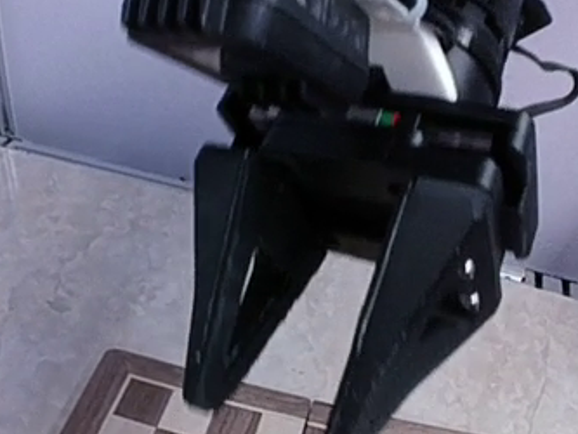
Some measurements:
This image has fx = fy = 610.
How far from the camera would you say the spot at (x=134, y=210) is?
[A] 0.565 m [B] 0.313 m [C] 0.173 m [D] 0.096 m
[A]
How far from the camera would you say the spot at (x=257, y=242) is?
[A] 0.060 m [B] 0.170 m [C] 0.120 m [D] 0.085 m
[B]
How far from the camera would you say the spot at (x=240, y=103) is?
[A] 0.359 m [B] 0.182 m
[B]
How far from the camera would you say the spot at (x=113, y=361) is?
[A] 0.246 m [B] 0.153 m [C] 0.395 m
[C]
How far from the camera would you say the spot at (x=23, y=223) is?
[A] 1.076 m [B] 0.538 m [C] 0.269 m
[B]
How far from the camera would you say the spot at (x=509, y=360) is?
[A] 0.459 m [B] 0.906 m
[A]
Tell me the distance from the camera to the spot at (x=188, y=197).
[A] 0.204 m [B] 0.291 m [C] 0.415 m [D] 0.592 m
[D]
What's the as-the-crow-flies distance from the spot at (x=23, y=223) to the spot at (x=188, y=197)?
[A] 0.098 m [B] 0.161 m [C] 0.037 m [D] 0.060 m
[B]
